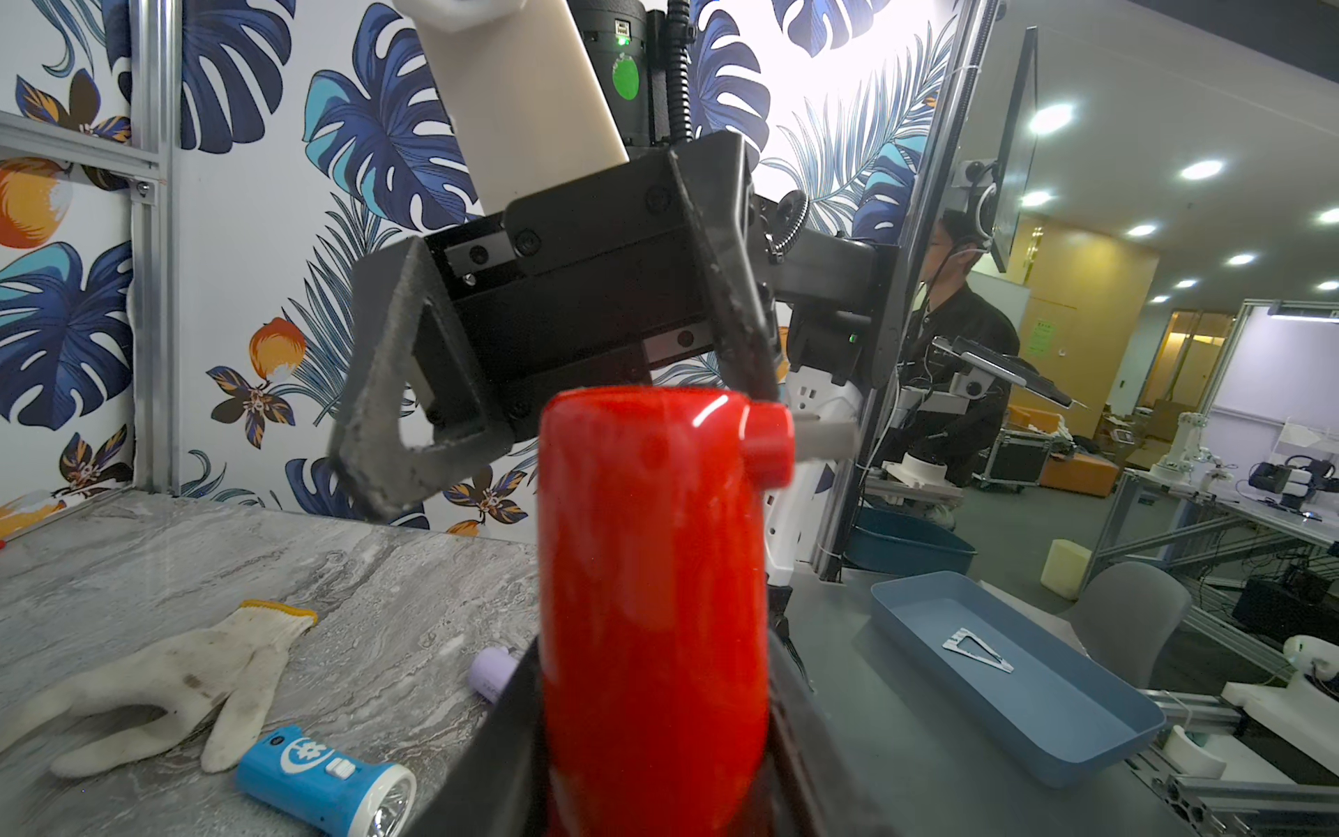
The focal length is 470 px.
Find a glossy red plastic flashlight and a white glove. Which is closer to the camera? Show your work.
Glossy red plastic flashlight: pixel (657, 463), depth ≈ 6.1 cm
White glove: pixel (183, 675), depth ≈ 36.3 cm
Depths: 6.1 < 36.3
Closer: glossy red plastic flashlight
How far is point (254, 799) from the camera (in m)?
0.32
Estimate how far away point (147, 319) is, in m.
0.63
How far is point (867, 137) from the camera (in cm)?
65.6
